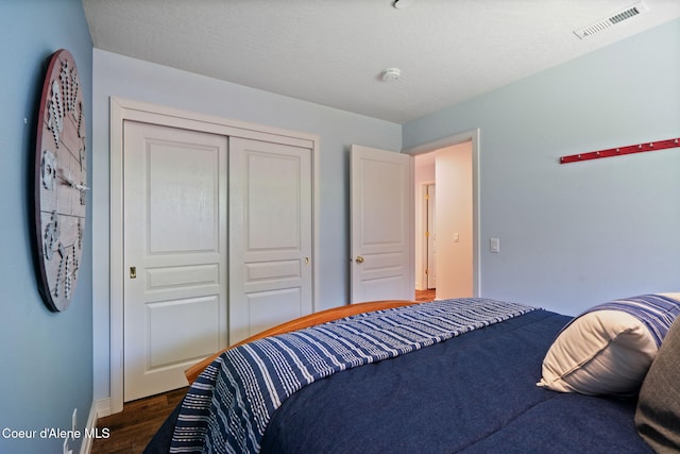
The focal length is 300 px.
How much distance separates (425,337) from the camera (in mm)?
1189

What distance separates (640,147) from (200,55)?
2.92 m

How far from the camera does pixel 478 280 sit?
8.96 feet

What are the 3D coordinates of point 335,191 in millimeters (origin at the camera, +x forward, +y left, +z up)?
(3066, 48, 353)

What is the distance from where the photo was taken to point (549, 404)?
0.78 meters

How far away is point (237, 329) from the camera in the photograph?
251cm

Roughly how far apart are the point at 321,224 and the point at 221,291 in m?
1.08

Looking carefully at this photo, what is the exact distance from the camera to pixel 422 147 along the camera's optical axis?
10.8ft

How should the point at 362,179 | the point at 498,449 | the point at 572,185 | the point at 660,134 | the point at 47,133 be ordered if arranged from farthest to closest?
the point at 362,179
the point at 572,185
the point at 660,134
the point at 47,133
the point at 498,449

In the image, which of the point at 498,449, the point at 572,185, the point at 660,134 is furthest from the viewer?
the point at 572,185

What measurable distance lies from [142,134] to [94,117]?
0.28 metres

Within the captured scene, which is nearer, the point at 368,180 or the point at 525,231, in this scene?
the point at 525,231

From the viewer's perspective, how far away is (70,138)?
1.20 metres

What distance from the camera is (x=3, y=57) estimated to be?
722 mm

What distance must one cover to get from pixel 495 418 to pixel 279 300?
2.22 m

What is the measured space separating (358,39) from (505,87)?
143 cm

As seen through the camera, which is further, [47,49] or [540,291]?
[540,291]

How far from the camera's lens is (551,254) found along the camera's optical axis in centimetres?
229

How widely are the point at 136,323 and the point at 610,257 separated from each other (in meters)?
3.26

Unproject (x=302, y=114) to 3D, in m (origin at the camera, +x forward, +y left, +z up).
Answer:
(2.87, 0.36, 1.06)

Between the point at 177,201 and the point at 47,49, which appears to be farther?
the point at 177,201

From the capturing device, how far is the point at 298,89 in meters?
2.63

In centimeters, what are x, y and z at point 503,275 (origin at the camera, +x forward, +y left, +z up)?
(258, -138, -41)
